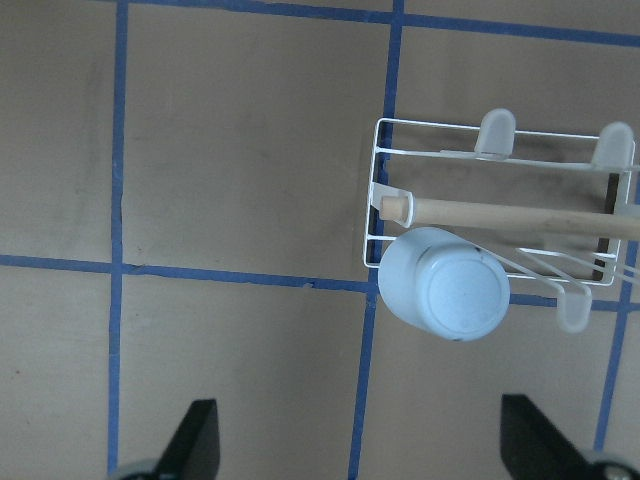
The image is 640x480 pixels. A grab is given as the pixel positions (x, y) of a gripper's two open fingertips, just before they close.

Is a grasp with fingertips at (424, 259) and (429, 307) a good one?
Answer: No

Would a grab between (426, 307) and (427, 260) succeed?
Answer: No

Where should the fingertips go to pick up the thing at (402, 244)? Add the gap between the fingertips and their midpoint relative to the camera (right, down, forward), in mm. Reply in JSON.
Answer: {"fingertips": [[394, 330], [488, 232]], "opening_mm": 87, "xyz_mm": [76, 27, 299]}

